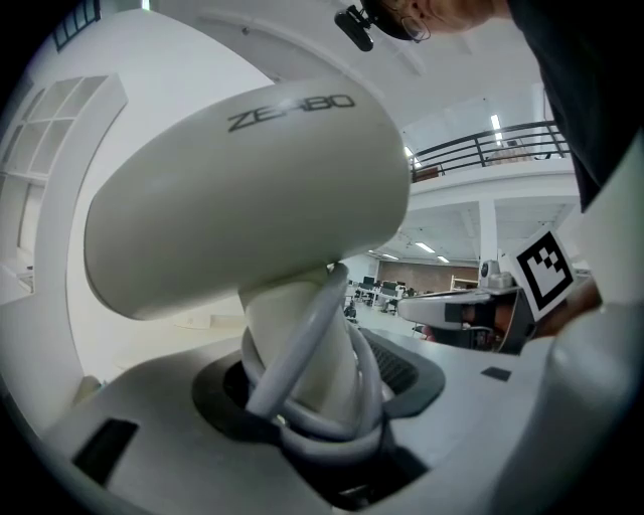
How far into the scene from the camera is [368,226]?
68 mm

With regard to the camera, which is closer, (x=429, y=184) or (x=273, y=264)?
(x=273, y=264)

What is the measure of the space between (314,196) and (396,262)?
6530 millimetres

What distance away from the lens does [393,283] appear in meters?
5.295

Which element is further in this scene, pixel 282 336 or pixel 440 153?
pixel 440 153

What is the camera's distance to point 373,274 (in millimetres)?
5793

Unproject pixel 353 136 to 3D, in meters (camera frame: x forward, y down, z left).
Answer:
(0.048, -0.046, -0.013)

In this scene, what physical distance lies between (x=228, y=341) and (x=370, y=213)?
11.0 cm

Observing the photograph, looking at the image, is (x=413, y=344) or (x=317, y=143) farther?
(x=413, y=344)

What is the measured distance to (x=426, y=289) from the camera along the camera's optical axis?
514.2 centimetres

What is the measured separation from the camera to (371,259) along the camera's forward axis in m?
5.652

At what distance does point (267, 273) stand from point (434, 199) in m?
2.746

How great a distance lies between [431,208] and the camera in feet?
6.767

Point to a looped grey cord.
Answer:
(296, 358)

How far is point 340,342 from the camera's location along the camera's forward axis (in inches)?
2.82

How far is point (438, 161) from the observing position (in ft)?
6.854

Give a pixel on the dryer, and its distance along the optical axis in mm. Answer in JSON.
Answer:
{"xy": [240, 191], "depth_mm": 45}

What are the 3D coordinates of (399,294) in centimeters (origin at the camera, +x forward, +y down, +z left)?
(495.9, 136.5, -286.2)

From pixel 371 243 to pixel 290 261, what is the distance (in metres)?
0.045
